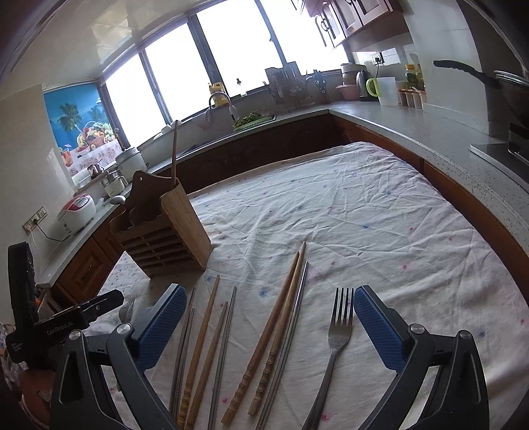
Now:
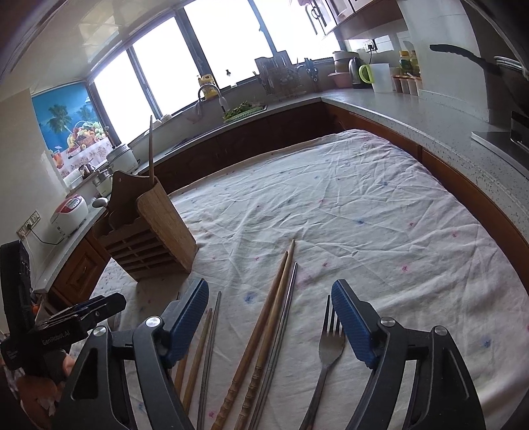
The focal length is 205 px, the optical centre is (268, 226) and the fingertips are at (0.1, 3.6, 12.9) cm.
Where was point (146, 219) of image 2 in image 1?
[168, 216]
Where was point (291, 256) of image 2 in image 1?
[302, 255]
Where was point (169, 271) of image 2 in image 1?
[184, 268]
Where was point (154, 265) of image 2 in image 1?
[170, 261]
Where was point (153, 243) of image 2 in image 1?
[172, 240]
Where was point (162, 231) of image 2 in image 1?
[182, 229]
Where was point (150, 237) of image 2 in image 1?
[169, 235]
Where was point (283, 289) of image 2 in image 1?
[295, 285]
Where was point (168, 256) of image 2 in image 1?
[186, 253]
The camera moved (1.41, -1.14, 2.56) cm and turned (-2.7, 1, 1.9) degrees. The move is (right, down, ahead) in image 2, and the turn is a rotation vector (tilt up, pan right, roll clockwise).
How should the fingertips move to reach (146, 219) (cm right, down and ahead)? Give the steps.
In image 1: (168, 216)
Lens distortion: too large to triangulate
Depth ≈ 23.0 cm
Right of the camera ≈ -15.9 cm
Down from the camera ≈ -1.0 cm
Offset = (right, down, depth) - fingertips = (-15.9, -1.0, 23.0) - (0.1, 3.6, 12.9) = (-16.0, -4.6, 10.1) cm
Between the fingers? no
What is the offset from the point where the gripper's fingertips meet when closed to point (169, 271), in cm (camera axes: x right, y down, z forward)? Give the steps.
In image 1: (184, 268)
Lens distortion: too large to triangulate
Depth ≈ 29.7 cm
Right of the camera ≈ -16.2 cm
Down from the camera ≈ 7.3 cm
Offset = (right, down, depth) - fingertips = (-16.2, 7.3, 29.7) - (0.1, 3.6, 12.9) = (-16.3, 3.7, 16.8) cm
Between the fingers? no
